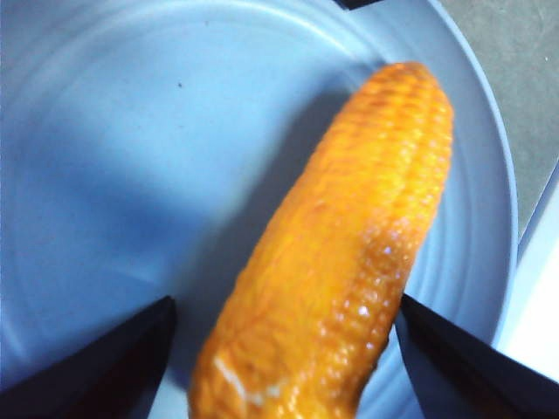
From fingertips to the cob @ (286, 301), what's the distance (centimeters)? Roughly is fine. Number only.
2
